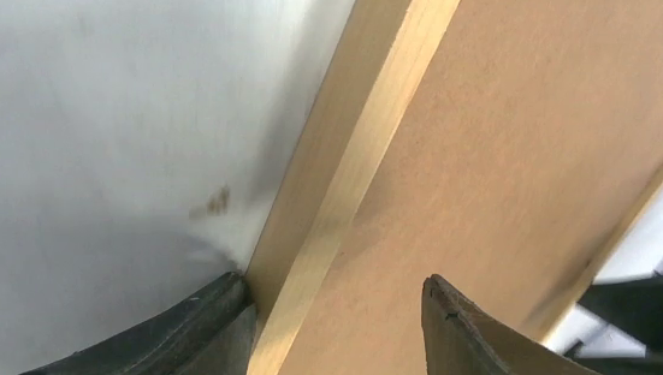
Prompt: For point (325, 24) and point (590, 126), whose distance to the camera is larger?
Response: point (590, 126)

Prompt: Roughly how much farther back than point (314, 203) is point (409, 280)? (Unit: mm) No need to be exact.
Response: 76

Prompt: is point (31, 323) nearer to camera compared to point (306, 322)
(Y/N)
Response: Y.

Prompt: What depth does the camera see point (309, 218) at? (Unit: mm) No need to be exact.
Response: 129

